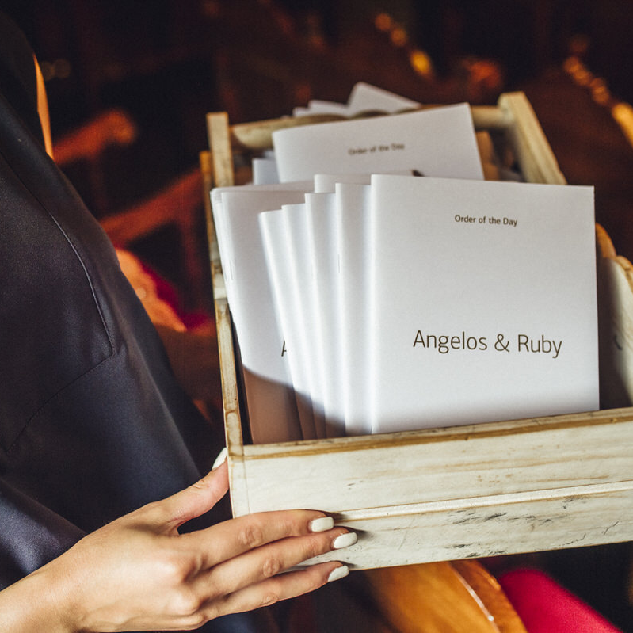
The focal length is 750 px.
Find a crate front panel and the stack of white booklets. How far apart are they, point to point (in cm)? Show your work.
Crate front panel: pixel (519, 526), depth ≈ 45.4 cm
Stack of white booklets: pixel (405, 281), depth ≈ 46.0 cm
Gap in the image plane ≈ 16.3 cm
Depth gap = 46.0 - 45.4 = 0.6 cm
Straight-line distance = √(gap in the image plane² + depth gap²) = √(16.3² + 0.6²) = 16.3 cm
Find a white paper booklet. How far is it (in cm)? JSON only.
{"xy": [257, 306], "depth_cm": 49.1}
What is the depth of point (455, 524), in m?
0.447
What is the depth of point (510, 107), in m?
0.617
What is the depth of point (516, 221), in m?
0.483
